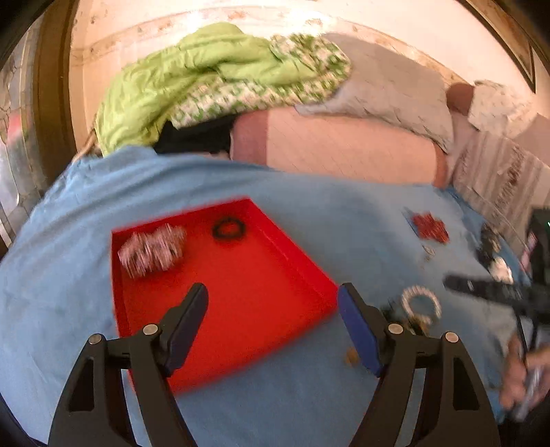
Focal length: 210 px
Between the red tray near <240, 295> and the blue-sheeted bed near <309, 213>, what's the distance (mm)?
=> About 225 mm apart.
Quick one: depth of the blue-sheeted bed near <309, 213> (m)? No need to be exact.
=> Around 0.41 m.
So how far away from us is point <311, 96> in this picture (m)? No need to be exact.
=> Its depth is about 0.51 m.
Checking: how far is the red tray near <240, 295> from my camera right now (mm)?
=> That's 243 mm.
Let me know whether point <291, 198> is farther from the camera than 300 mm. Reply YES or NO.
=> YES
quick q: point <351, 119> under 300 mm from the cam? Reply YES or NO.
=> NO
